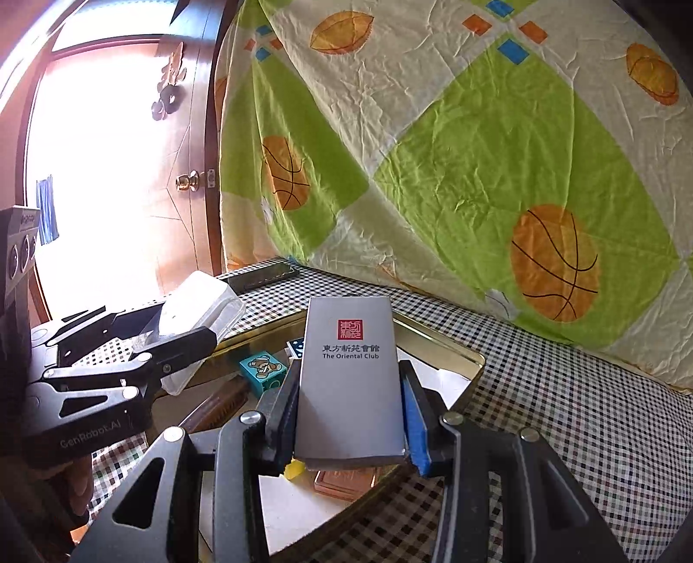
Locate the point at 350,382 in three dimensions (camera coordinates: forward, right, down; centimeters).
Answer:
(10.0, 0.0, 3.3)

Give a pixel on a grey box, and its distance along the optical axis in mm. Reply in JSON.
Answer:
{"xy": [351, 376], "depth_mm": 101}

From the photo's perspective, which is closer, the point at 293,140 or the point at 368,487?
the point at 368,487

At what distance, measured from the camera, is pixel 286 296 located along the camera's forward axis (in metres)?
0.444

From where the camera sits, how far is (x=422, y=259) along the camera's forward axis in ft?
1.393

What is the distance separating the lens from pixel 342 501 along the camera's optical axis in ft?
0.480

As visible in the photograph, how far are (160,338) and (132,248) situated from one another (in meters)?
1.454

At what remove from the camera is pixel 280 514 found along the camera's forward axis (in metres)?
0.132

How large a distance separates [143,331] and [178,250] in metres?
0.876

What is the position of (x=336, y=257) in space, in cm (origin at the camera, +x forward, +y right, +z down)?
(50.7, -2.5, -7.8)

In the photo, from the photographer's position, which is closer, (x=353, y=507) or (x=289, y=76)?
(x=353, y=507)

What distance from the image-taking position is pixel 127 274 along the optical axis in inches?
43.31

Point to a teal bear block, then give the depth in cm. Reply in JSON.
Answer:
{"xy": [263, 368], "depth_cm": 22.9}

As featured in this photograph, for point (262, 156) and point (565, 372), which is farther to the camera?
point (262, 156)

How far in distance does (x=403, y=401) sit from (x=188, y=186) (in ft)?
2.599

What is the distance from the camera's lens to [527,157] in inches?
10.03

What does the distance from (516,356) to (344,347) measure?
12.26 inches

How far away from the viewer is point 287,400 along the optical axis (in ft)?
0.285

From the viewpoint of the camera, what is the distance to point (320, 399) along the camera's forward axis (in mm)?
95
